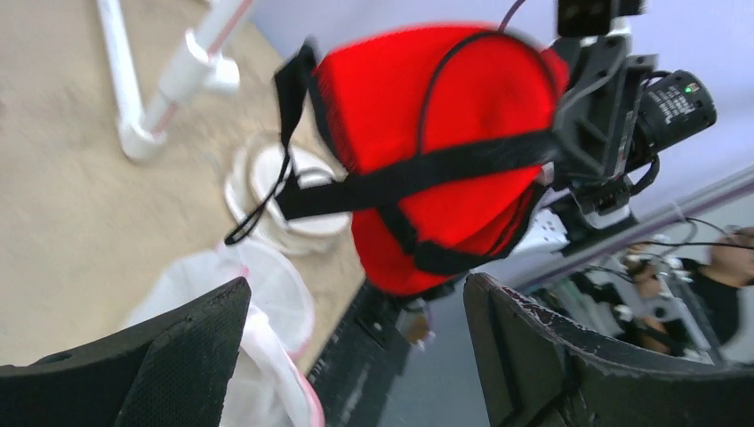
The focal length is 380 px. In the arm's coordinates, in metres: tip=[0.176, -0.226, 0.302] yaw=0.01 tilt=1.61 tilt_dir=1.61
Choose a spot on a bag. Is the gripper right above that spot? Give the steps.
Bag: pixel (436, 95)
Where the gripper would land: below the image
Gap right in the image ≈ 0.009 m
Gap up in the image ≈ 0.101 m
Image right, in the arm's axes = (cos(yaw), sin(yaw)) = (cos(0.01), sin(0.01)) = (1.000, 0.010)
Image up, in the arm's axes = (-sin(yaw), cos(yaw)) = (-0.010, 1.000)
Move = gap right · image right + gap up · image up = 0.009 · (1.000, 0.010) + 0.101 · (-0.010, 1.000) = (0.008, 0.101) m
New position = tip + move = (0.176, -0.226) + (0.008, 0.101) = (0.184, -0.125) m
Distance to move = √(0.008² + 0.101²) = 0.101 m
Lined up (within 0.02 m)? 0.101 ≥ 0.02, so no
